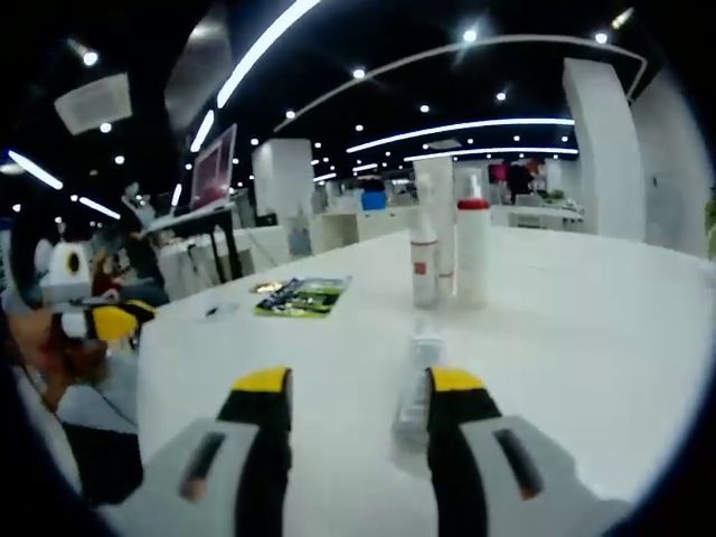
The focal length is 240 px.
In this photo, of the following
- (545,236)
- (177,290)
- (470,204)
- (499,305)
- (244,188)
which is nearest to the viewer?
(470,204)

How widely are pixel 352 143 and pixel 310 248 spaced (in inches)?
116.83

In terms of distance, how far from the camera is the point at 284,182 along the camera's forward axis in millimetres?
4280

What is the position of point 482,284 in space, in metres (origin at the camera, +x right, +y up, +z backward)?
(0.145, -0.021, -0.250)

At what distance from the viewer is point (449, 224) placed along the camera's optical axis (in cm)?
26.8

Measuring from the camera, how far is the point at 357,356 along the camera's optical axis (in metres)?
0.213

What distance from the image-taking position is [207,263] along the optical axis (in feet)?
4.945

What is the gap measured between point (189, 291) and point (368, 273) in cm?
166.7

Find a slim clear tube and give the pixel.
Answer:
(414, 373)

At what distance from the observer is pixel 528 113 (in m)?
2.862

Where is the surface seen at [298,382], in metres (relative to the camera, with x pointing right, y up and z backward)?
(-0.053, -0.100, -0.182)

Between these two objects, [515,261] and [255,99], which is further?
[255,99]

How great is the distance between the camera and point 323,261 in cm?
59.8

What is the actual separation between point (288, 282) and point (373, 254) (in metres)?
0.252

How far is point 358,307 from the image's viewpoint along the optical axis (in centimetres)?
32.0

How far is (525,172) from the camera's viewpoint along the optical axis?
9.873 feet

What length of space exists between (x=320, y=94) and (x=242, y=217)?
3378 millimetres

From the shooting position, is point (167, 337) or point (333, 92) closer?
point (167, 337)
